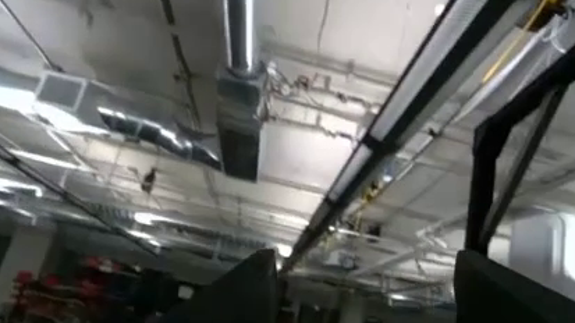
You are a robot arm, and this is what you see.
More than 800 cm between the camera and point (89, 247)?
No

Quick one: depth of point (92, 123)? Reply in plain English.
Its depth is about 380.2 cm.

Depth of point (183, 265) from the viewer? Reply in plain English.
570.8 cm from the camera.

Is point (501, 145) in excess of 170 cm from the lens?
No

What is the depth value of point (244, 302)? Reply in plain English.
Looks like 7.9 cm.

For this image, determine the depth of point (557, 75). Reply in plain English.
Estimated at 64.8 cm.

